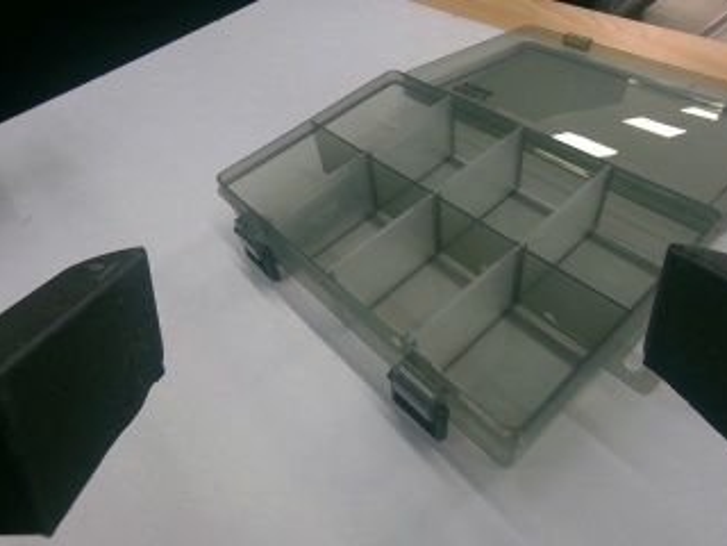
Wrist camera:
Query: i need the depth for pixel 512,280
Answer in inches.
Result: 8.1 inches, roughly.
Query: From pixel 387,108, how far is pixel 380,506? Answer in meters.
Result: Somewhere around 0.220 meters.
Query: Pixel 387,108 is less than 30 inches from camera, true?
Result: yep
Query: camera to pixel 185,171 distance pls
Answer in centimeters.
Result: The camera is 33.7 centimeters from pixel 185,171.
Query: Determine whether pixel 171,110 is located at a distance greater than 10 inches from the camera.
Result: yep
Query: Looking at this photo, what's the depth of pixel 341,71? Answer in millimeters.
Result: Somewhere near 388 millimeters.
